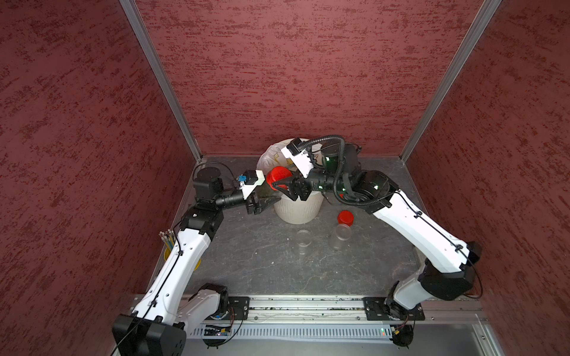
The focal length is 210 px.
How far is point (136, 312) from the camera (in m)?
0.391
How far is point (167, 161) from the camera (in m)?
0.975
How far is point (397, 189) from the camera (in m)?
0.446
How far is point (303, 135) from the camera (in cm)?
114.7
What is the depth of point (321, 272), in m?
0.839
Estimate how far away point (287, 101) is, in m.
1.000
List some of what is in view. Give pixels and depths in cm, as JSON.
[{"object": "aluminium mounting rail", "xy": [264, 308], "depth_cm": 76.7}]
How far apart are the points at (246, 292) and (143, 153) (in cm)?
64.9
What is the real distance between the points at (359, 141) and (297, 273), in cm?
75.5
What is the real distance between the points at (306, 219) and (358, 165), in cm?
51.9
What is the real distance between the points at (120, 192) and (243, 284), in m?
0.530
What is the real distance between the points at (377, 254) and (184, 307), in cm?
71.1
